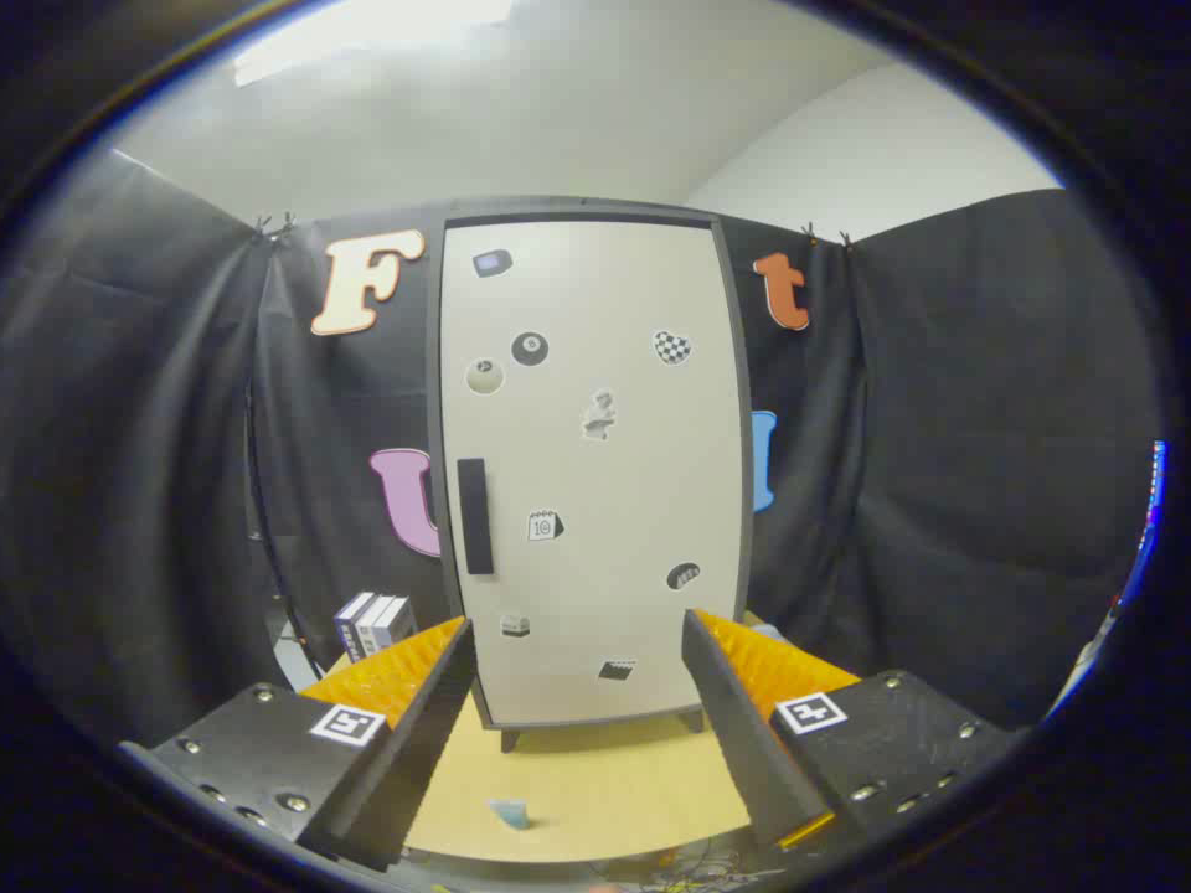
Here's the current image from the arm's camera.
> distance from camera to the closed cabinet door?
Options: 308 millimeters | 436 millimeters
436 millimeters
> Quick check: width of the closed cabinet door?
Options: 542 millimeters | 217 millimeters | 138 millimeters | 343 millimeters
343 millimeters
